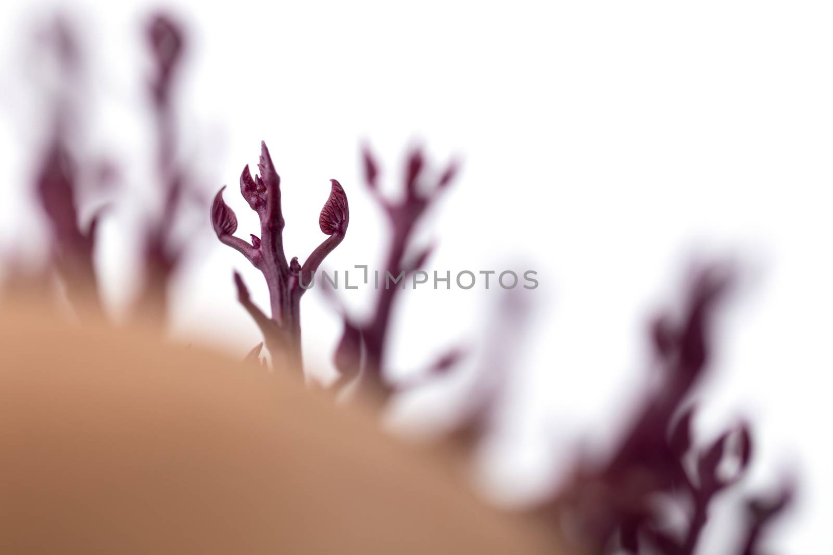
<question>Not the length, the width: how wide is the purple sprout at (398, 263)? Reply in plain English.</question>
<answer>The true width of the purple sprout at (398, 263) is 13 millimeters.</answer>
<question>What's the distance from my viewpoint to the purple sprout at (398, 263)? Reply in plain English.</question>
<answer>The range from the camera to the purple sprout at (398, 263) is 169 millimeters.</answer>
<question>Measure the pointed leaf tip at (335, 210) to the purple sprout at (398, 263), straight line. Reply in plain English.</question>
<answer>A straight line from the pointed leaf tip at (335, 210) to the purple sprout at (398, 263) would be 36 millimeters long.</answer>
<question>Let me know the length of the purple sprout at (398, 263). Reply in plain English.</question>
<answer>From one end to the other, the purple sprout at (398, 263) is roughly 29 millimeters.</answer>
